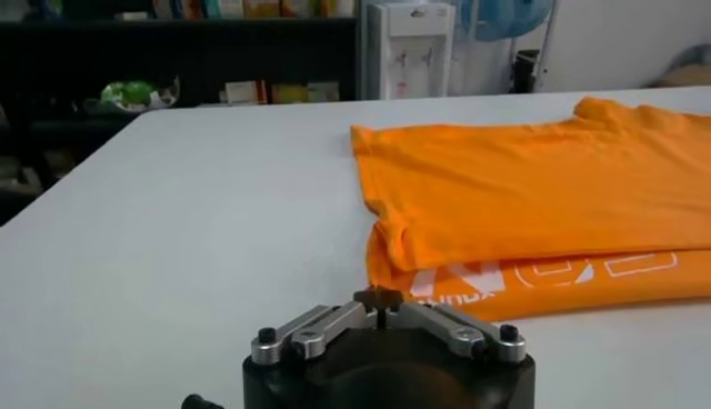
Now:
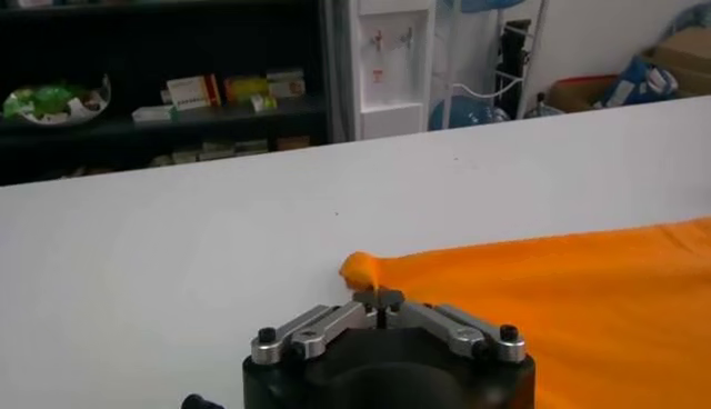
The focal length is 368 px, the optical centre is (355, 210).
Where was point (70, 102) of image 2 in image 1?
[151, 94]
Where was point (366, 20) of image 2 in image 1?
[394, 41]
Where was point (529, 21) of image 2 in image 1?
[538, 50]
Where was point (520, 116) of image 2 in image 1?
hidden
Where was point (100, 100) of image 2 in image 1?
[171, 96]
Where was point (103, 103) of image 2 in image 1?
[173, 99]
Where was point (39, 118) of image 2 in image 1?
[125, 106]
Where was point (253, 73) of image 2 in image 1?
[296, 83]
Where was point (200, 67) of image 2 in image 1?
[252, 74]
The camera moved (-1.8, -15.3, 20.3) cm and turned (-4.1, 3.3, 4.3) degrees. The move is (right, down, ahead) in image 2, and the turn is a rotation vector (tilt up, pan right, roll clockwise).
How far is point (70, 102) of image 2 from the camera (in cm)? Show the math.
Same point in image 1: (151, 94)
Lens distortion: small
Corrected for the turn = (151, 94) rotated by (4.1, -3.3, -4.3) degrees = (107, 77)
Parallax in x = 107 - 70 = 37 px
Pixels from centre = 107 - 355 = -248 px
Depth = (focal length × move right - pixels from centre × move ahead) / parallax = (368 × (-1.8) - (-248) × 20.3) / 37 = (-662.4 - (-5034.4)) / 37 = 4372 / 37 = 118.2 cm
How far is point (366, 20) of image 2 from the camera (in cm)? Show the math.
Same point in image 1: (394, 41)
Lens distortion: small
Corrected for the turn = (394, 41) rotated by (4.1, -3.3, -4.3) degrees = (360, 7)
Parallax in y = 7 - 20 = -13 px
Pixels from centre = 7 - 210 = -203 px
Depth = (focal length × move down - pixels from centre × move ahead) / parallax = (368 × (-15.3) - (-203) × 20.3) / (-13) = (-5630.4 - (-4120.9)) / (-13) = -1509.5 / (-13) = 116.1 cm
